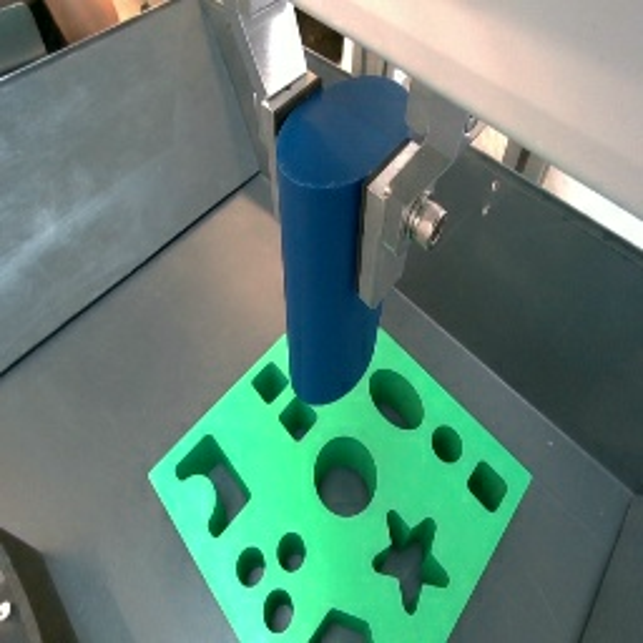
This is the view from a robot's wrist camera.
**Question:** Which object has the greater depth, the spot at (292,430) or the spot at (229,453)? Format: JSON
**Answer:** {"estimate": "spot at (292,430)"}

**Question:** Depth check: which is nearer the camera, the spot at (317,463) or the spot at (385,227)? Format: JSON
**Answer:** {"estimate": "spot at (385,227)"}

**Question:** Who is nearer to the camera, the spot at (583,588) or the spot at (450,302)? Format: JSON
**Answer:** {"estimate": "spot at (583,588)"}

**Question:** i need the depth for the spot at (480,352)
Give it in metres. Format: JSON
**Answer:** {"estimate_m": 0.434}

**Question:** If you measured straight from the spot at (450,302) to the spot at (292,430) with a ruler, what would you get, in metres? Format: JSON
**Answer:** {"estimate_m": 0.206}

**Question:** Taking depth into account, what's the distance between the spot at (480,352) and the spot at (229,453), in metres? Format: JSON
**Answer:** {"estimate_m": 0.281}

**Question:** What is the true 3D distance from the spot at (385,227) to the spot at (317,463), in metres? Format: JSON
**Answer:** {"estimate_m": 0.258}

